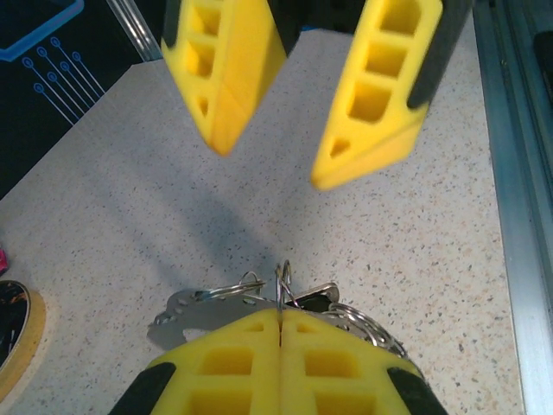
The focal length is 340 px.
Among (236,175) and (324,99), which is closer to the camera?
(236,175)

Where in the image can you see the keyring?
[283,275]

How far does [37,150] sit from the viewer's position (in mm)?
606

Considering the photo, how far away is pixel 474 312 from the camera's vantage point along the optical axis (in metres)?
0.230

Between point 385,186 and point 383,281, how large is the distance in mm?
101

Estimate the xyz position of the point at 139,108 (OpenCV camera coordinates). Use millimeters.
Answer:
(-253, -182, 619)

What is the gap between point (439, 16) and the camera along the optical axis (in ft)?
0.273

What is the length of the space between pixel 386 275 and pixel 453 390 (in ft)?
0.288

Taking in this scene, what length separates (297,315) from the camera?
86mm

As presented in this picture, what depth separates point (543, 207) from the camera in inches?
10.50

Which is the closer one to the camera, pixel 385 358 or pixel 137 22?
pixel 385 358

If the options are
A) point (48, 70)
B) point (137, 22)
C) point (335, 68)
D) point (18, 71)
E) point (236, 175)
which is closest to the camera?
point (236, 175)

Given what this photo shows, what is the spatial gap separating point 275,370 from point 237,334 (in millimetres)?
16

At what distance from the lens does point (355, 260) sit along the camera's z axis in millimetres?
284

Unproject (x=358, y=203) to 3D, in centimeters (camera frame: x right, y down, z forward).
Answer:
(7.8, -0.3, 32.3)

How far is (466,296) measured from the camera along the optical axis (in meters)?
0.238

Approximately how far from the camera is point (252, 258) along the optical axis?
1.047ft

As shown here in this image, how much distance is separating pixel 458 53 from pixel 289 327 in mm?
473
